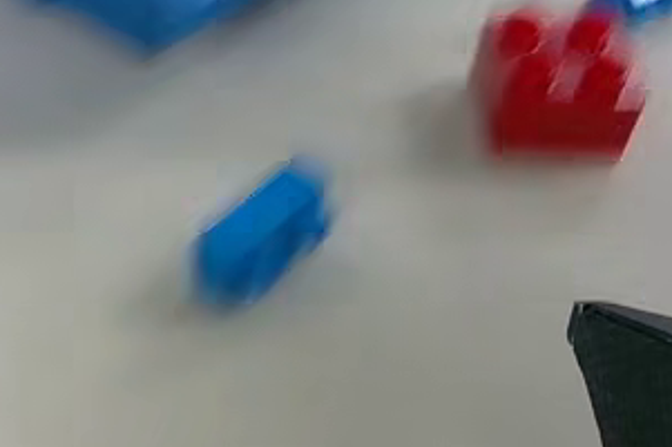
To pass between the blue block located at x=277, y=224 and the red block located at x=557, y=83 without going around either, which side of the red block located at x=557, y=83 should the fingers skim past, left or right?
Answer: Left
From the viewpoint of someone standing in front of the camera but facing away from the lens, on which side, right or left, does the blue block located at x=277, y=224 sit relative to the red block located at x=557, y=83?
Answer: Left
